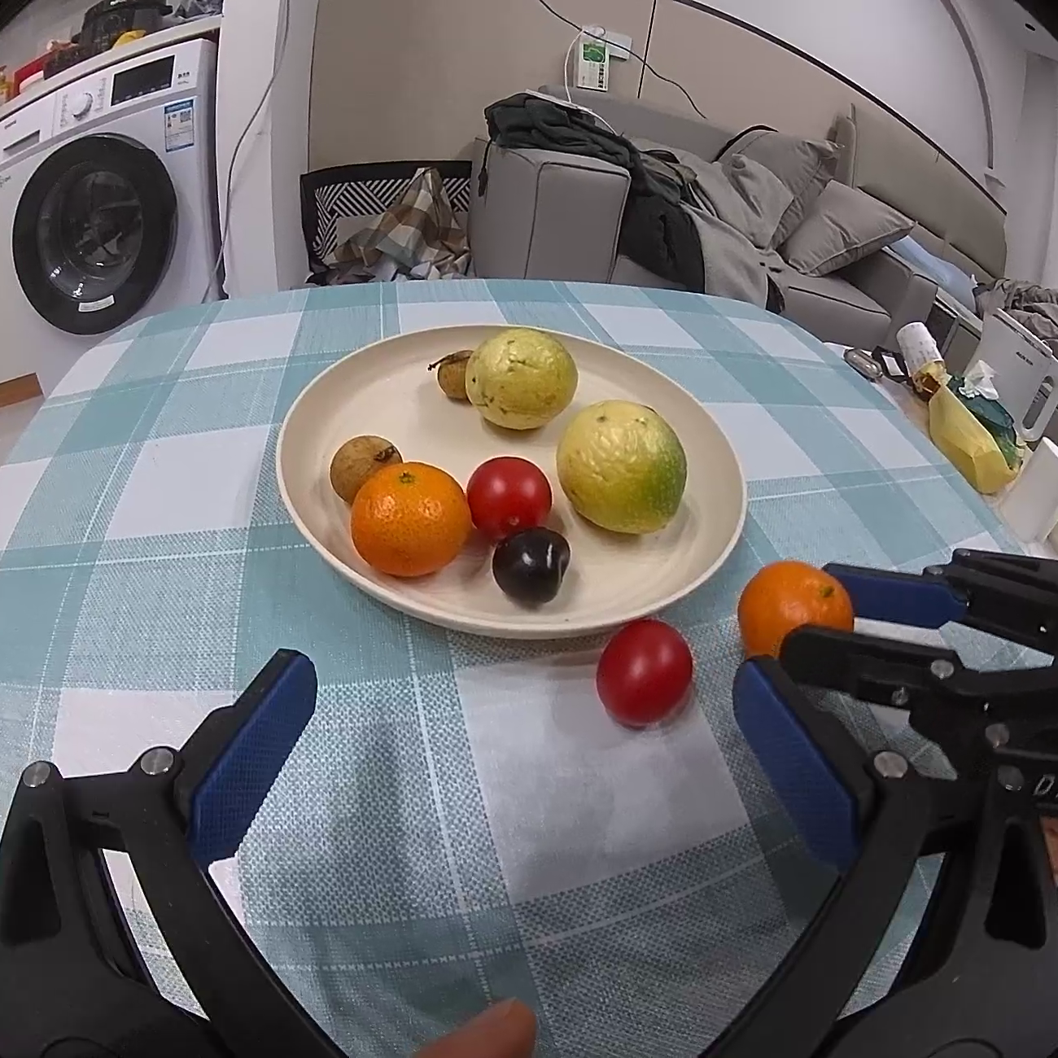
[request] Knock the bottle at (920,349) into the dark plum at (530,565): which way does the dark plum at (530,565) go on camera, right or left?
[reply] Left
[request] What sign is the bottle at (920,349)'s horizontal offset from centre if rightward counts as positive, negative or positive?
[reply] Positive
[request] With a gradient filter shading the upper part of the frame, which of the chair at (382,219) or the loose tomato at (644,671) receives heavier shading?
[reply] The chair
